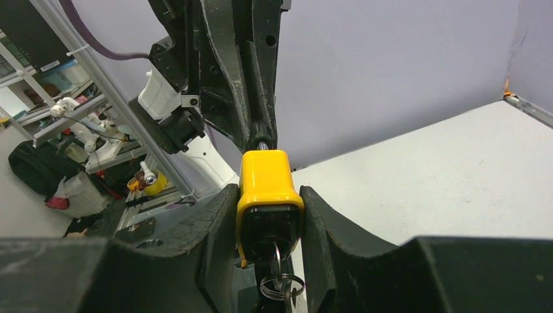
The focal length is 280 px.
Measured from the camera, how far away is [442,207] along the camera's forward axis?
629 mm

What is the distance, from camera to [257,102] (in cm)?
17.9

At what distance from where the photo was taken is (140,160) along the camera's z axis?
1.360 m

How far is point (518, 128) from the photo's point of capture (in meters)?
0.723

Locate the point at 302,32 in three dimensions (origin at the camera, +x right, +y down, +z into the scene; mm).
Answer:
(69, -301, 687)

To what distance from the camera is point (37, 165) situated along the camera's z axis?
2126 mm

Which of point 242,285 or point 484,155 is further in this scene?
point 484,155

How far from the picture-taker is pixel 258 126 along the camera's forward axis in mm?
171

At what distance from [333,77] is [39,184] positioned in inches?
98.84

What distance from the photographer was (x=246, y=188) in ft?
0.395

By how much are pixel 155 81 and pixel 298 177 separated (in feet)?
1.756

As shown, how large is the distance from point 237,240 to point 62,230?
2.980 meters

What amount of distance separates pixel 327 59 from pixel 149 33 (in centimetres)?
43.6

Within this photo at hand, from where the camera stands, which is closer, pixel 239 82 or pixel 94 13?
pixel 239 82

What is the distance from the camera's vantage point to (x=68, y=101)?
46.94 inches

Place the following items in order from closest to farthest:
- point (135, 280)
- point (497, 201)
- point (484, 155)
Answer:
point (135, 280) → point (497, 201) → point (484, 155)

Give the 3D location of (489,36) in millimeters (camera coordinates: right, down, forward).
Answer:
(572, -319, 744)
